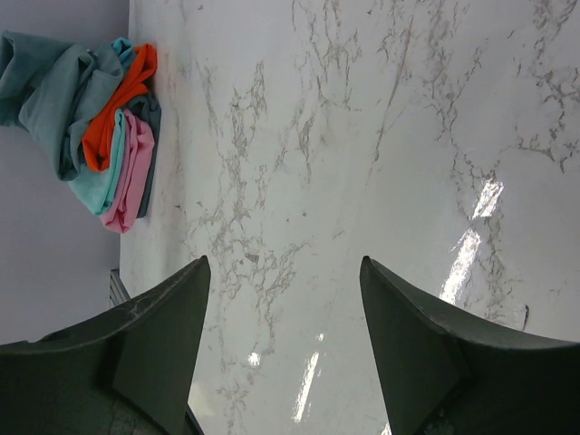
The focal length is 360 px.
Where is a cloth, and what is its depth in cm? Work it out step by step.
Location: (97, 138)
Opposite edges: (88, 166), (150, 45)
Span in the image = sqrt((150 - 88)**2 + (166 - 45)**2) = 136 px
Actual span ~ 19.9 cm
Depth = focal length * actual span / span in the image = 360 * 19.9 / 136 = 52.7 cm
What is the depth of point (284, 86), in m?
0.30
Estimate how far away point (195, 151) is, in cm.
44.4
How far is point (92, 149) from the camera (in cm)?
51.3
